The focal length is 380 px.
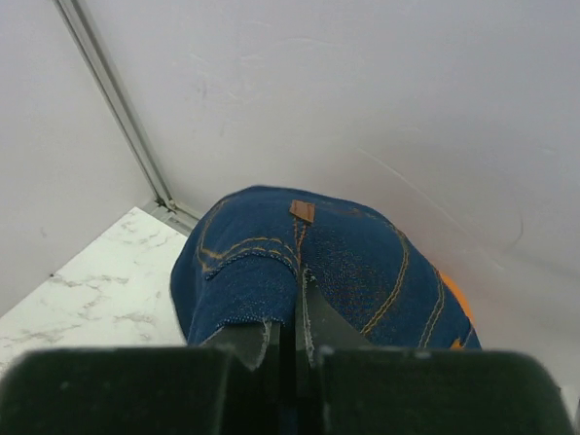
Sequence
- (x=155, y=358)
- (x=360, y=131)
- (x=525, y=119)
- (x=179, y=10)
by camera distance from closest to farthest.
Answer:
(x=155, y=358) < (x=525, y=119) < (x=360, y=131) < (x=179, y=10)

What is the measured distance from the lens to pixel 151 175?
30.14 inches

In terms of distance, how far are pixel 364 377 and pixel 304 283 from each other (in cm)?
9.0

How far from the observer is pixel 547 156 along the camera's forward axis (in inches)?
11.33

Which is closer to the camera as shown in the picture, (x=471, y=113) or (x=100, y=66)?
(x=471, y=113)

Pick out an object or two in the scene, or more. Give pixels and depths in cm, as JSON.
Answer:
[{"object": "dark navy denim trousers", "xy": [314, 246], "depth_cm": 14.0}]

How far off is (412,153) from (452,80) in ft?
0.273

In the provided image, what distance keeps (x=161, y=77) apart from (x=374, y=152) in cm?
33.3

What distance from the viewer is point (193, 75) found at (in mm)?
490

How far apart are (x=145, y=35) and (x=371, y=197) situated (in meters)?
0.357

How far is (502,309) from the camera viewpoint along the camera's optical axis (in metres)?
0.430

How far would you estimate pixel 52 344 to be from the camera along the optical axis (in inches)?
23.37

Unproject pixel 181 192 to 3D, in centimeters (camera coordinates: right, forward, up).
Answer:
(-21.7, 76.6, 5.1)

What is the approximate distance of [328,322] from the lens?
90mm

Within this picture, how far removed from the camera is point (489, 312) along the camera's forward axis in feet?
1.476

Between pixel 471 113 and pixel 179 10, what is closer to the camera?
pixel 471 113

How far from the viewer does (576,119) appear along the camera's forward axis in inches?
10.22

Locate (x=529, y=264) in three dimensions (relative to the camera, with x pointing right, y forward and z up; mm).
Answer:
(235, 365, -46)
